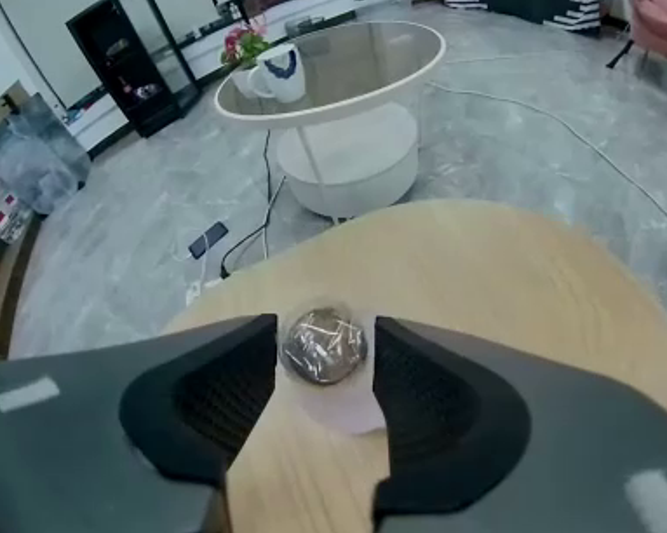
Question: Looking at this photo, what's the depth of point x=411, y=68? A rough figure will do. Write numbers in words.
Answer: two feet

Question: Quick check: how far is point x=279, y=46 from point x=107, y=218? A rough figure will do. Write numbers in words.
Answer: five feet

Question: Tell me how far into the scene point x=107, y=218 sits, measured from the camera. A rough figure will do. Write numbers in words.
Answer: four feet

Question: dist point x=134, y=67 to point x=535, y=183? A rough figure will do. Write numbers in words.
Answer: eight feet

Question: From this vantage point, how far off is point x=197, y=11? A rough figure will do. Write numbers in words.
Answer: five feet

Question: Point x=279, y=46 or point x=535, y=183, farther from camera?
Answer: point x=535, y=183

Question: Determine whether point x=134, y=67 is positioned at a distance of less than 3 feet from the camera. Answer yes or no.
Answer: no

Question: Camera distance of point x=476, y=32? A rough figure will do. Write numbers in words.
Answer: four feet

